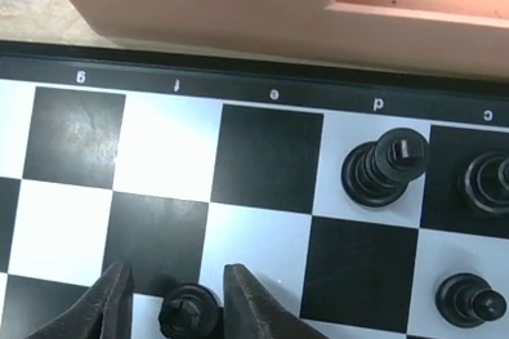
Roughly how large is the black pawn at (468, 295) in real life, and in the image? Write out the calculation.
True size ≈ 1.5 cm
Edges: (461, 274), (478, 325)
Size in pixels = √((478 − 461)² + (325 − 274)²) = 54 px
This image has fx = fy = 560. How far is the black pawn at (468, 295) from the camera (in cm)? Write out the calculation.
Depth = focal length × true size / size in pixels = 560 × 1.5 / 54 = 15.6 cm
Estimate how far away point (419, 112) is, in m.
0.168
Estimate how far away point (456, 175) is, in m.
0.165
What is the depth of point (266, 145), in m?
0.173
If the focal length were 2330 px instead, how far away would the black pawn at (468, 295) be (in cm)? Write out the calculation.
Depth = focal length × true size / size in pixels = 2330 × 1.5 / 54 = 64.7 cm
